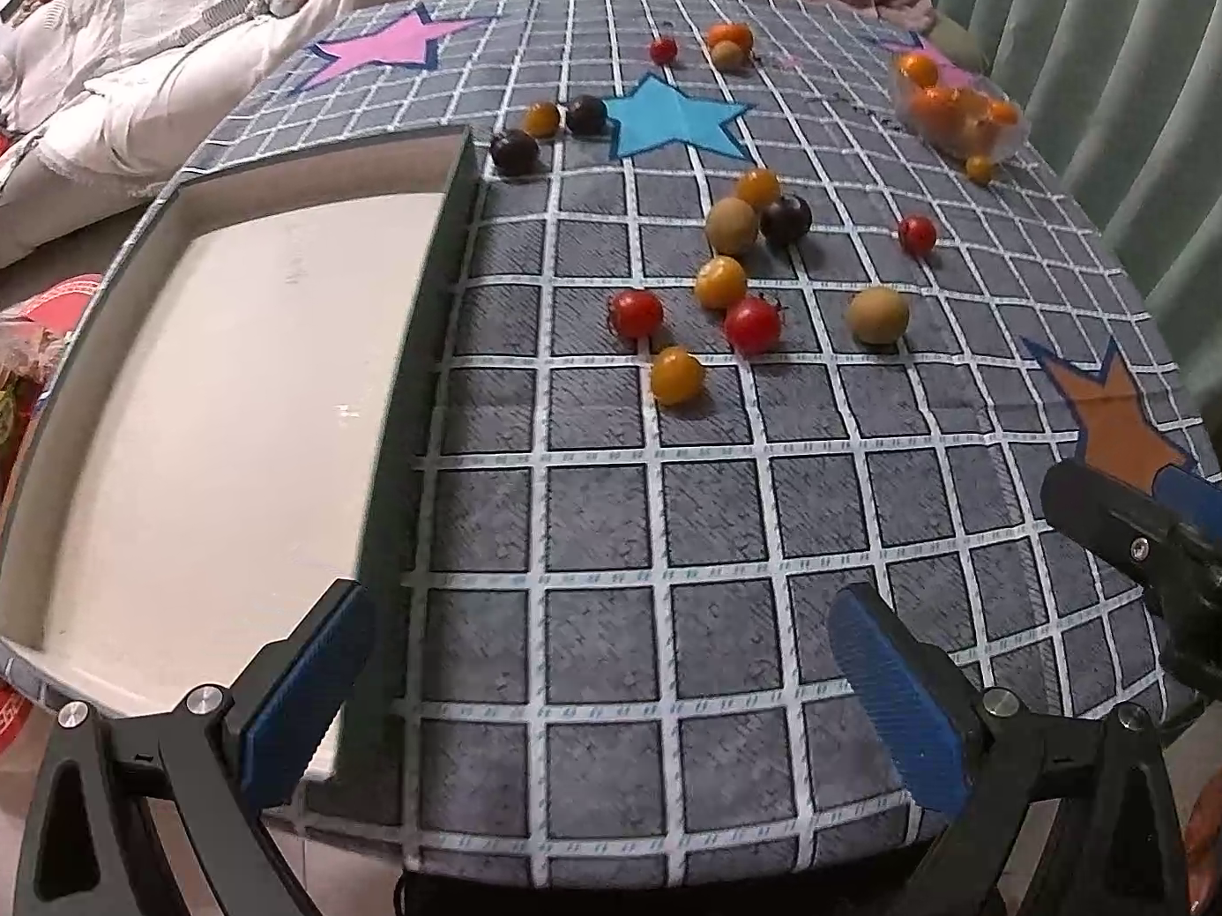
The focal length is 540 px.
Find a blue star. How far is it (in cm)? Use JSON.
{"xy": [655, 114], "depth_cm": 31.1}
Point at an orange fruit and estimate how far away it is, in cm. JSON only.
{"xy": [914, 66], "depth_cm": 29.8}
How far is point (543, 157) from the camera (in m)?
0.283
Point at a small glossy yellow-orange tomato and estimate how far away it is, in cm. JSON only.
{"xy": [674, 376], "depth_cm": 19.1}
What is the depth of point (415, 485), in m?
0.182
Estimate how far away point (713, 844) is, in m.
0.121
